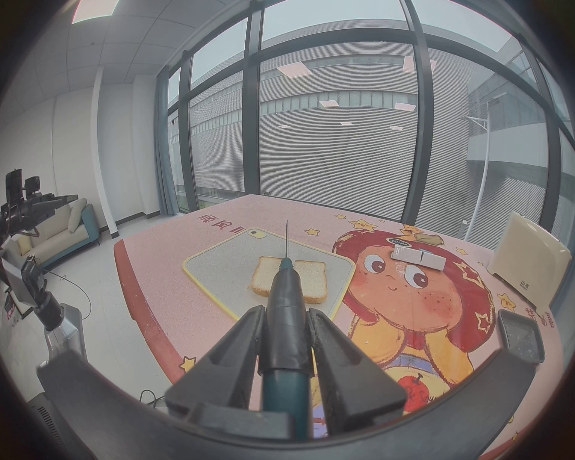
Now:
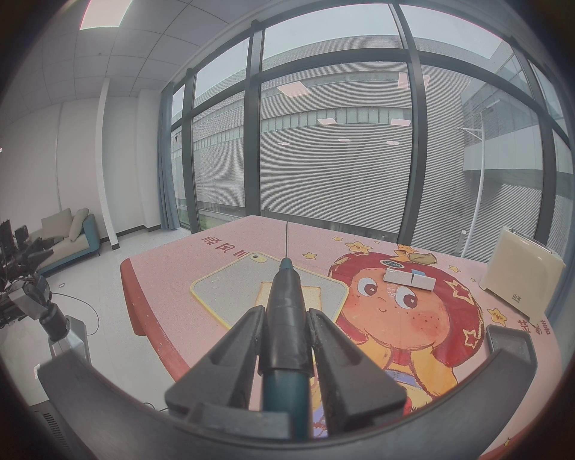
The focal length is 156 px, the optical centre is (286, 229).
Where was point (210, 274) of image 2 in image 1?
[205, 251]
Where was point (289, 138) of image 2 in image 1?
[290, 121]
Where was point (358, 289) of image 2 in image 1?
[365, 266]
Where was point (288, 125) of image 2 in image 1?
[288, 108]
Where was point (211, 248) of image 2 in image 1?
[208, 226]
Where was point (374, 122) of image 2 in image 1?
[378, 106]
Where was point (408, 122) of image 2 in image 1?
[413, 107]
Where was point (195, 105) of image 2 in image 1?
[191, 88]
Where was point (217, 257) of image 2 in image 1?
[213, 234]
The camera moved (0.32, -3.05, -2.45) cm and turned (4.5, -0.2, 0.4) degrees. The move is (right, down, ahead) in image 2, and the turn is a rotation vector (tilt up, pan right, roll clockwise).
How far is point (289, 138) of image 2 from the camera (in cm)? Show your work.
In image 1: (290, 121)
Lens distortion: too large to triangulate
Estimated depth ≈ 135.2 cm
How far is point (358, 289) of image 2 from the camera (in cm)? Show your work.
In image 1: (365, 266)
Lens distortion: too large to triangulate
Estimated depth ≈ 27.7 cm
